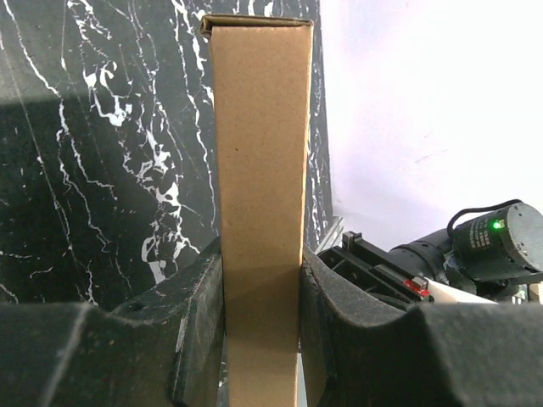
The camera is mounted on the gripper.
From the viewpoint of this photo, the surface at (156,235) is 0.286 m away.
The nearer to the camera, of the surface at (149,373) and the surface at (510,225), is the surface at (149,373).
The surface at (530,286) lies at roughly 0.331 m from the camera.
The distance between the lens and the surface at (363,156) is 0.750 m.
The surface at (429,69) lies at roughly 0.639 m from the camera.
The distance between the camera and the surface at (534,296) comes out to 0.333 m.
